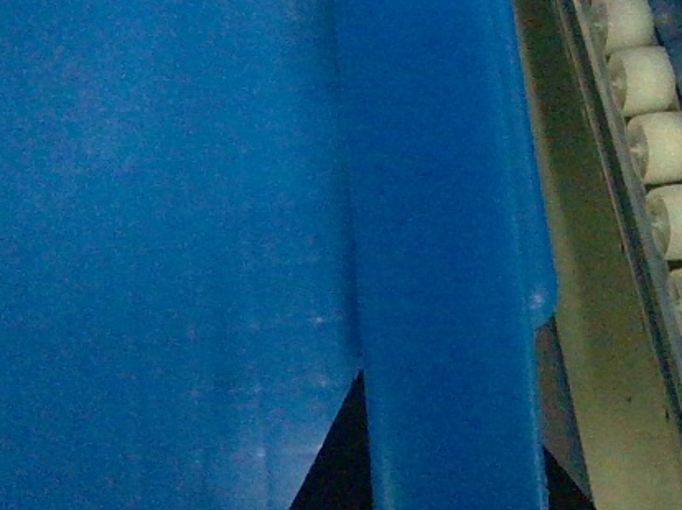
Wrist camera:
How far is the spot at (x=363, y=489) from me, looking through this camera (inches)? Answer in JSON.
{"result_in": 2.7}
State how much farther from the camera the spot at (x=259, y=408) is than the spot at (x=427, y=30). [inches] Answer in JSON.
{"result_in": 6.2}
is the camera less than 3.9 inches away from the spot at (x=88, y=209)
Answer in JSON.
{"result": false}
